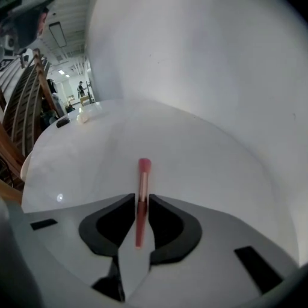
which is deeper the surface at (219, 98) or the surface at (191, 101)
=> the surface at (191, 101)
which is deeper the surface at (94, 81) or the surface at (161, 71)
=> the surface at (94, 81)
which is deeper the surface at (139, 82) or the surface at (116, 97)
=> the surface at (116, 97)
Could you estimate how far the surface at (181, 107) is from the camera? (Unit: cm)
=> 32 cm
